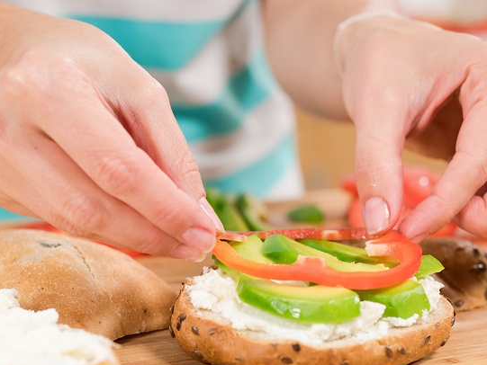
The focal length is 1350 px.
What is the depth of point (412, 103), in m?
0.586
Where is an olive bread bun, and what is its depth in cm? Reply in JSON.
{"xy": [305, 351], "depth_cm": 49.4}
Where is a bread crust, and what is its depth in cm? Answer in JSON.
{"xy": [56, 278], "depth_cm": 55.3}
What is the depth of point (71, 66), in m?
0.476
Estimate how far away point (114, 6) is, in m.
0.737
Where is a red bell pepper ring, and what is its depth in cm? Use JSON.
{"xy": [330, 274], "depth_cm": 50.7}
